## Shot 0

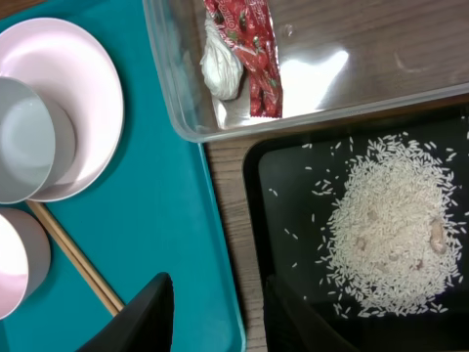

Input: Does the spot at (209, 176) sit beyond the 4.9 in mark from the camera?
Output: Yes
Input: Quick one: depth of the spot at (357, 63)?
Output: The spot at (357, 63) lies at roughly 11.3 in from the camera.
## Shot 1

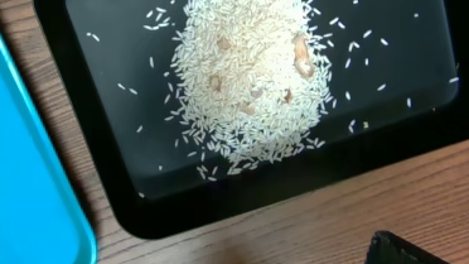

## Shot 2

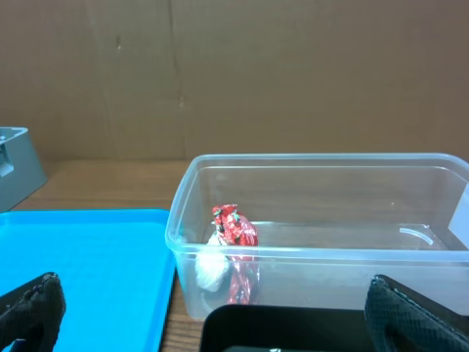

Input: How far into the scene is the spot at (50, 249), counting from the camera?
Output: By my estimate, the spot at (50, 249) is 15.4 in from the camera.
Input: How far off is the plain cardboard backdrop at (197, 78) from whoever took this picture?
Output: Looking through the camera, the plain cardboard backdrop at (197, 78) is about 22.2 in away.
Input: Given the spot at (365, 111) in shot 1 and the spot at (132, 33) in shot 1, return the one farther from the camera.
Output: Of the pair the spot at (365, 111) in shot 1 and the spot at (132, 33) in shot 1, the one farther out is the spot at (365, 111) in shot 1.
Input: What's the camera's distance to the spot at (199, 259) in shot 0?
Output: The camera is separated from the spot at (199, 259) in shot 0 by 12.5 in.
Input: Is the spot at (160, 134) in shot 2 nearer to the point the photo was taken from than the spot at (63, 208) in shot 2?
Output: No
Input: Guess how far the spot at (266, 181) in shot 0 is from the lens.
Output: Measured from the camera, the spot at (266, 181) in shot 0 is 11.9 in away.
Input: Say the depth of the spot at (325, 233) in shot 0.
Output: The picture puts the spot at (325, 233) in shot 0 at a depth of 11.7 in.
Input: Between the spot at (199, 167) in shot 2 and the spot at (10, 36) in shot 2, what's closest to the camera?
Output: Between the spot at (199, 167) in shot 2 and the spot at (10, 36) in shot 2, the one closer to the camera is the spot at (199, 167) in shot 2.
